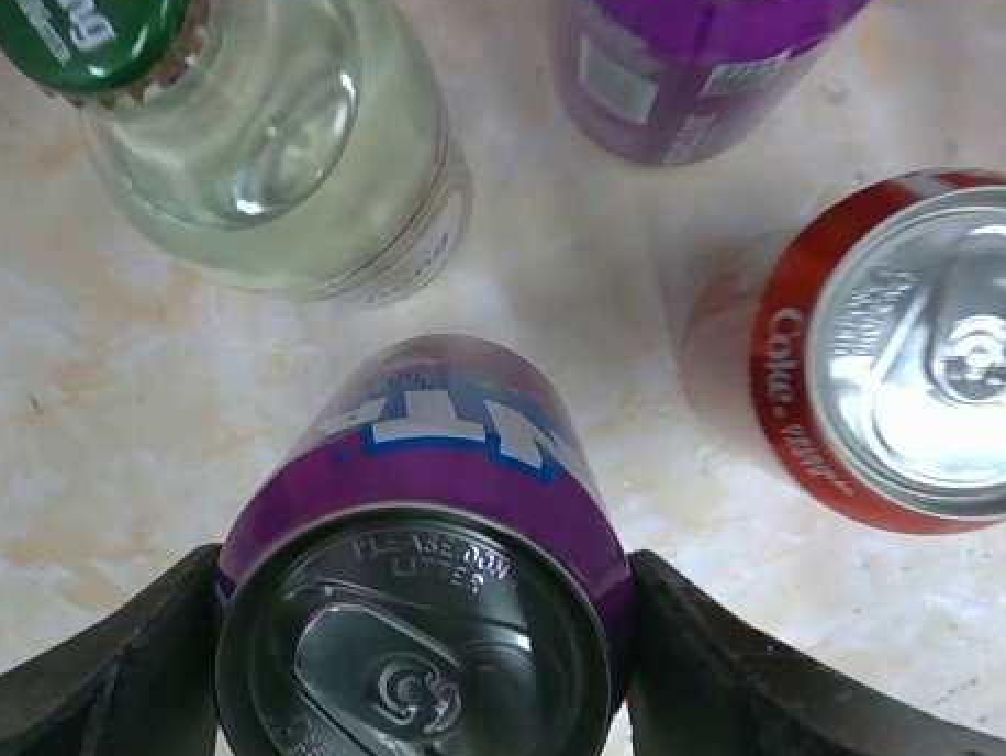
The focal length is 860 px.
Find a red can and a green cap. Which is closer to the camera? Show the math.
Red can: at (912, 350), depth ≈ 13.9 cm
Green cap: at (84, 9), depth ≈ 9.8 cm
Comparison: 9.8 < 13.9
Closer: green cap
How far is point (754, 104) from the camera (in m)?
0.185
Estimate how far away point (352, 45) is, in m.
0.135
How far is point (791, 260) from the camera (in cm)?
15.3
